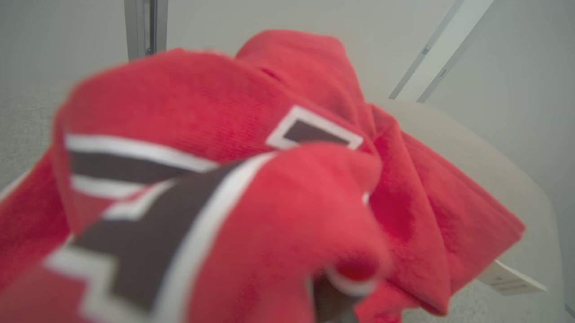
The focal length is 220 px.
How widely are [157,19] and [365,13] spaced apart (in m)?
0.49

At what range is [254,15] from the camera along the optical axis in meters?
0.49

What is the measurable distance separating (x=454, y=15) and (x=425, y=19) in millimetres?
81

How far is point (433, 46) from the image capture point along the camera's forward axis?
2.332 ft

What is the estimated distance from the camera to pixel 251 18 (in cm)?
49.6

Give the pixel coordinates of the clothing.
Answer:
[269, 201]

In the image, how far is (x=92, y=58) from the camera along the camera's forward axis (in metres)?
0.39

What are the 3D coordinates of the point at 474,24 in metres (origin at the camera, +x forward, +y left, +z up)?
(0.626, -0.561, 0.408)

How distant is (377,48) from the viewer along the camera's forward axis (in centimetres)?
67.0

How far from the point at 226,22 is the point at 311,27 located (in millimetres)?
205

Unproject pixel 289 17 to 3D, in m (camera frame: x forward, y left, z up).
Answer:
(0.515, -0.007, 0.340)

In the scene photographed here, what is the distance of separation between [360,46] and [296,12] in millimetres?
232

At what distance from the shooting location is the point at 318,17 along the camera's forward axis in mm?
533

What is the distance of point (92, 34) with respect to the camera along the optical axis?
36.7 cm

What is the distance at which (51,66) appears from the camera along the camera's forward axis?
1.200ft

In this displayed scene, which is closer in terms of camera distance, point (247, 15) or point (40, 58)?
point (40, 58)

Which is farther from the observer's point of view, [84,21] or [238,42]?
[238,42]
